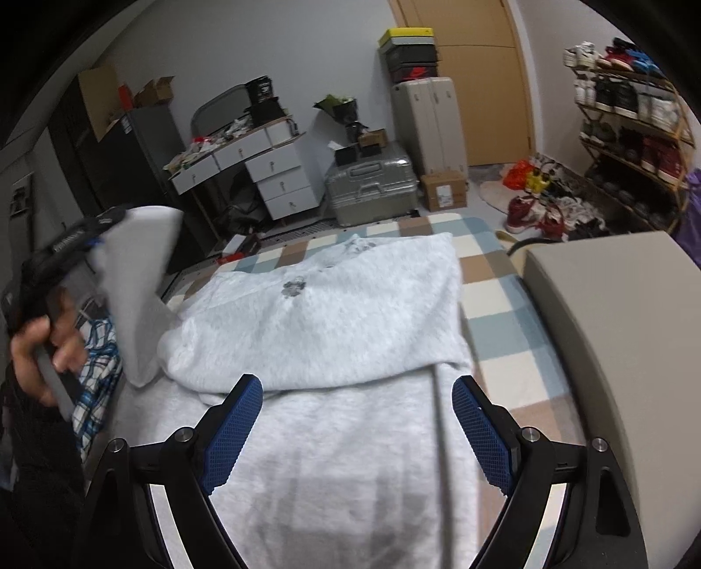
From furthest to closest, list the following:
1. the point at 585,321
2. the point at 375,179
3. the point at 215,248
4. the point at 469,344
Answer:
the point at 215,248 → the point at 375,179 → the point at 469,344 → the point at 585,321

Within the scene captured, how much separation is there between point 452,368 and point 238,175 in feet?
6.735

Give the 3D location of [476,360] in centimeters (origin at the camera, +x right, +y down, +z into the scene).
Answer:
(12.4, 6.0, 25.8)

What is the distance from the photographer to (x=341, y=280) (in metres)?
0.330

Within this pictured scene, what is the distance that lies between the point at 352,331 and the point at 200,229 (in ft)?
6.346

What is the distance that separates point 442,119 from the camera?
115.8 centimetres

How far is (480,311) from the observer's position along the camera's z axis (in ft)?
0.988

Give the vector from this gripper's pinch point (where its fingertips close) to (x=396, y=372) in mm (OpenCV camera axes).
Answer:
(35, 29, 114)

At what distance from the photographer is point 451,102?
1.088 m

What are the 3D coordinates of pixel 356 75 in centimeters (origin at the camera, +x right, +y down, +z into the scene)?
(-1.0, -149.7, 131.7)

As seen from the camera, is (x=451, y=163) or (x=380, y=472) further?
(x=451, y=163)

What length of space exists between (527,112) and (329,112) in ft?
4.786

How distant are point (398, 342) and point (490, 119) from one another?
2.008 metres

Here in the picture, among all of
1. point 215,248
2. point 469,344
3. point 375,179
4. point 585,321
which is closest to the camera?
point 585,321

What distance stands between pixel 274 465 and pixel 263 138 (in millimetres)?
1590

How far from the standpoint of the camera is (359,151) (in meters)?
1.384

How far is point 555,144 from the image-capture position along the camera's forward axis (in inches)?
51.08

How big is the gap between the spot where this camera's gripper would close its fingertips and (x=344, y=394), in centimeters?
13.6

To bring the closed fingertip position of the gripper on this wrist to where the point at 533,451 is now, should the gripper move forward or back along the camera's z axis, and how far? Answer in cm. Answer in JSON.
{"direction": "back", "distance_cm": 7.1}

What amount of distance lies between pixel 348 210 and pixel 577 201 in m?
1.237

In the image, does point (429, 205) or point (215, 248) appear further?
point (215, 248)

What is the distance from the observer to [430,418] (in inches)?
8.40

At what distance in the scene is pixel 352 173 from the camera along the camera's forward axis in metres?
1.223

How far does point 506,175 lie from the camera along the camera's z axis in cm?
149.2

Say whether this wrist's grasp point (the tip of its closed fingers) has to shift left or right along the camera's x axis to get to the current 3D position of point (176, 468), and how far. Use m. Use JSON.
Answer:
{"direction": "left", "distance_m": 0.052}

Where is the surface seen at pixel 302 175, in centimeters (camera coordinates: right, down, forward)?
(-32.9, -75.1, 144.6)
